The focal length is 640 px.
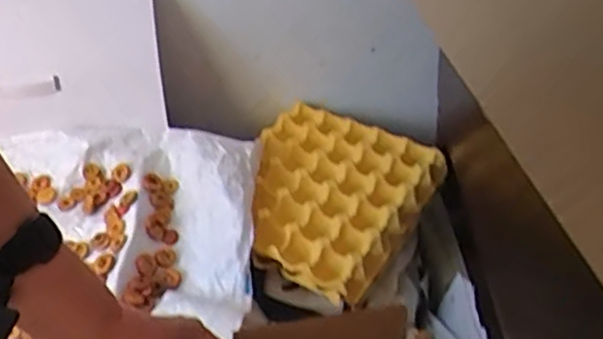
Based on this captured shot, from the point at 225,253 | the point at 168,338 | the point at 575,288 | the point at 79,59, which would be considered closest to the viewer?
the point at 168,338

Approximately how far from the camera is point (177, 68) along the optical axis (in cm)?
106.5

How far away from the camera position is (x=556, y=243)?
2.467ft

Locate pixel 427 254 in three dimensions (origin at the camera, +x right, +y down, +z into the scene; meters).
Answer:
(0.202, 0.135, 1.029)

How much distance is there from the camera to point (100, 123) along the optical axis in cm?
92.0

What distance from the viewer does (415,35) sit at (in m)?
0.890

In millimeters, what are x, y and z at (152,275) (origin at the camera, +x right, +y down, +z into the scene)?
(-188, 134, 814)

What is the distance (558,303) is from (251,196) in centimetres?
41.5

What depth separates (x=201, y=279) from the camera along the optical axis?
2.672 feet

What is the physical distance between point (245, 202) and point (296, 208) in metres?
0.073

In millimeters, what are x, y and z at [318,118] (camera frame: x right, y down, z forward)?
(27, -80, 1013)

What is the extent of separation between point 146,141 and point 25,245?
542 mm

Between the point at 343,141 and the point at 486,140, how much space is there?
0.214 metres

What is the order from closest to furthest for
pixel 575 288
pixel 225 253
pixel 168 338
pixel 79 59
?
pixel 168 338 < pixel 575 288 < pixel 225 253 < pixel 79 59

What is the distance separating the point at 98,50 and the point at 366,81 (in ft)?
1.422

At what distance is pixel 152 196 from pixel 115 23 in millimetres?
248

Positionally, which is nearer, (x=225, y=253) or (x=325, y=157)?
(x=225, y=253)

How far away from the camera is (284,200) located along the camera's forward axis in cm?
90.7

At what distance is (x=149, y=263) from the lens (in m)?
0.817

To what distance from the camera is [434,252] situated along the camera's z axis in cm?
101.8

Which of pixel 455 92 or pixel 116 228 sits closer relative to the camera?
pixel 116 228

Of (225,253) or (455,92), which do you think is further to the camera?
(455,92)

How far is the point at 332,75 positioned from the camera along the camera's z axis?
102.3 centimetres
